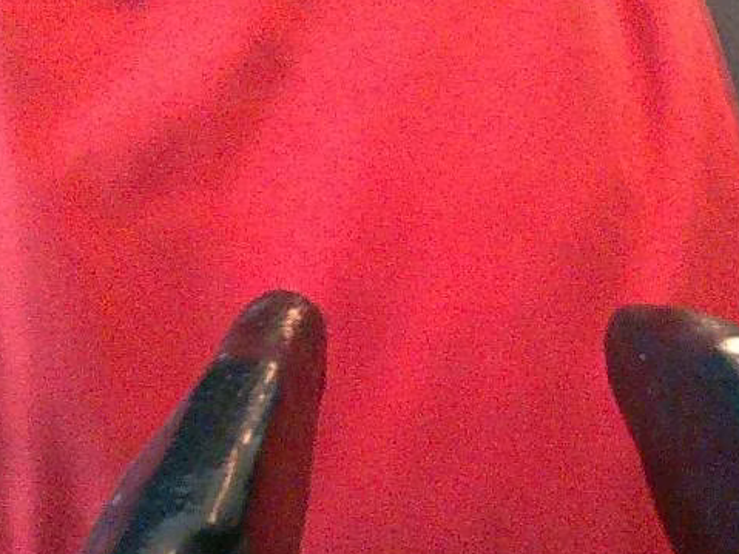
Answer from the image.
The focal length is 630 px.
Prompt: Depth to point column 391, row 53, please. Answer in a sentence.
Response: The camera is separated from point column 391, row 53 by 0.185 m.

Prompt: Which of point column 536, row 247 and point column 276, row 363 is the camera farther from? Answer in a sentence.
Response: Looking at point column 536, row 247 and point column 276, row 363, the one further back is point column 536, row 247.

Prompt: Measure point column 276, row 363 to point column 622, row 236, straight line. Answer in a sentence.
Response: The distance of point column 276, row 363 from point column 622, row 236 is about 0.120 m.

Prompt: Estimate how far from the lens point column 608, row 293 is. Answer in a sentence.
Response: The distance between the lens and point column 608, row 293 is 0.155 m.

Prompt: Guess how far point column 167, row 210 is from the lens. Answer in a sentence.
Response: Measured from the camera, point column 167, row 210 is 0.173 m away.

